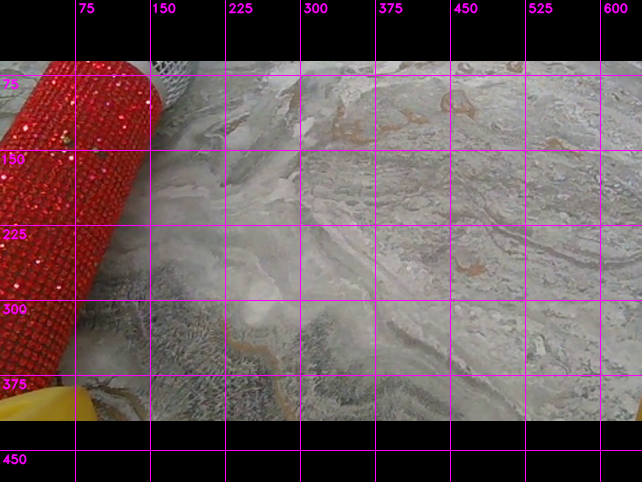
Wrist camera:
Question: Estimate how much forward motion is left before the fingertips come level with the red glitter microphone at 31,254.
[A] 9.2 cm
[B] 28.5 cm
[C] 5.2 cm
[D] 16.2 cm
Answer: C

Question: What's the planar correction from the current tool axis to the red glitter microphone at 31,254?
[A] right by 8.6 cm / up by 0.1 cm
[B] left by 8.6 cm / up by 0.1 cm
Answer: B

